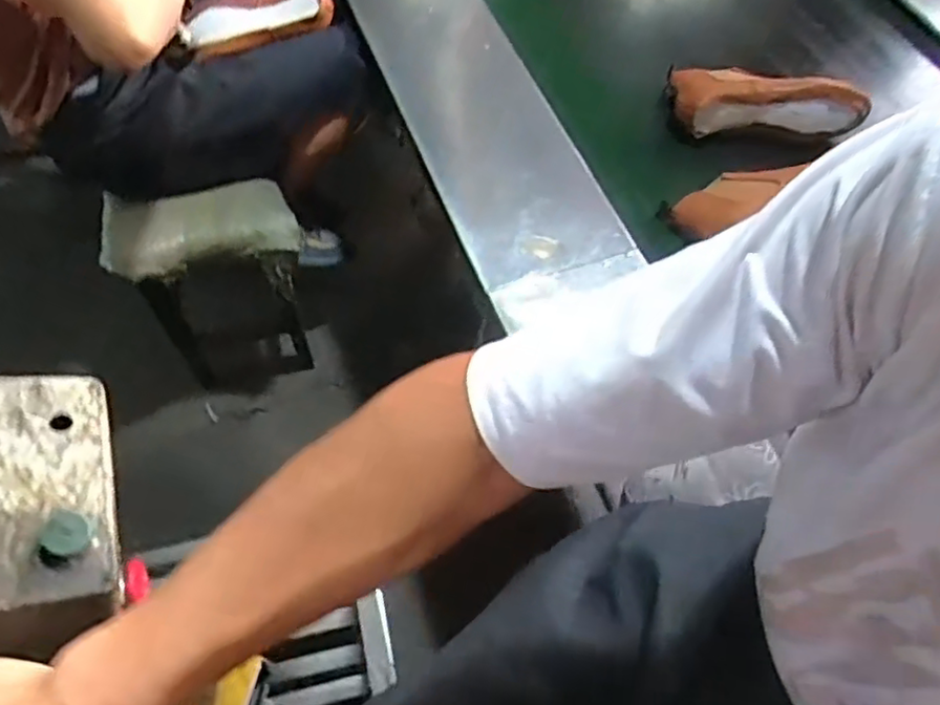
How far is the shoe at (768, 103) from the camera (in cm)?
109.8
